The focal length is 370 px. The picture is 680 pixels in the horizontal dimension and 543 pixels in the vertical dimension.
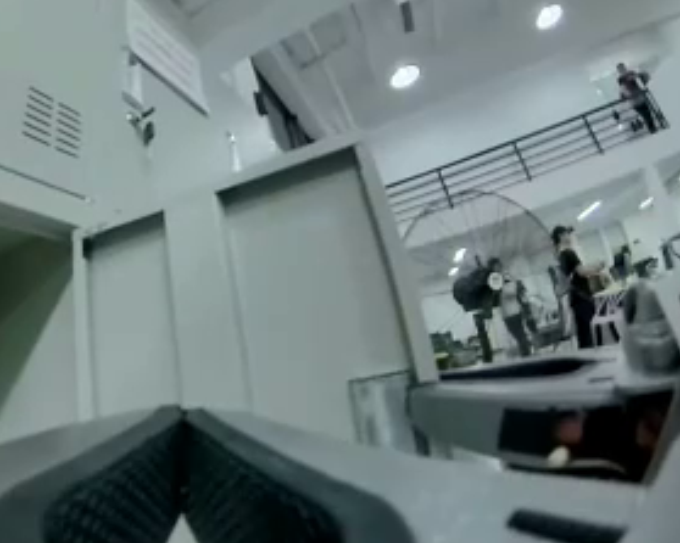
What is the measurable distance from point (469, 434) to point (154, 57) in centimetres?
58.7

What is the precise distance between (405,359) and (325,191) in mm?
113

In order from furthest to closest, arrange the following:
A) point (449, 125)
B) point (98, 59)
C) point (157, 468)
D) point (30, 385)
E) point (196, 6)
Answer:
point (449, 125), point (196, 6), point (98, 59), point (30, 385), point (157, 468)

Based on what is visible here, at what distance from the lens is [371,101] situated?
5796 mm

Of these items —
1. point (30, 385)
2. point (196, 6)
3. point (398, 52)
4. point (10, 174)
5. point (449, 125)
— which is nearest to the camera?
point (10, 174)

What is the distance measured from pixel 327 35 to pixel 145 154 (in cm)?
487.0

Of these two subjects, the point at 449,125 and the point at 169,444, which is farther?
the point at 449,125

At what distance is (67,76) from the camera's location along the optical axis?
26.9 cm

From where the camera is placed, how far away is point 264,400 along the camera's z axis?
21.9cm

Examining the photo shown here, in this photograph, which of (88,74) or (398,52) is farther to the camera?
(398,52)

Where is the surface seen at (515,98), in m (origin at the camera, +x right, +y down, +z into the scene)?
(3.042, -2.679, 5.942)

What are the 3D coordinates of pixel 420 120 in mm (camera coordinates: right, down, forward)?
(1460, -2477, 6233)

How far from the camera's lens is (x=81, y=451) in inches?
2.54

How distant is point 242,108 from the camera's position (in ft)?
2.58

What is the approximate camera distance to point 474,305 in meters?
1.54

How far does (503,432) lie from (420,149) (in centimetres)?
652.6

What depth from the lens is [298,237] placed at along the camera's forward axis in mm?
239

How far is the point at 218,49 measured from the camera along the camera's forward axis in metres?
1.47

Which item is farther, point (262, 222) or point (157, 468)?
point (262, 222)

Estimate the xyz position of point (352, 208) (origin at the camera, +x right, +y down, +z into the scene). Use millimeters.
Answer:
(8, -39, 237)

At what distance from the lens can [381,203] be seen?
0.23 meters

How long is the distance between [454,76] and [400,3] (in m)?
1.99

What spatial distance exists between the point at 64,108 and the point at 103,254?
0.16m
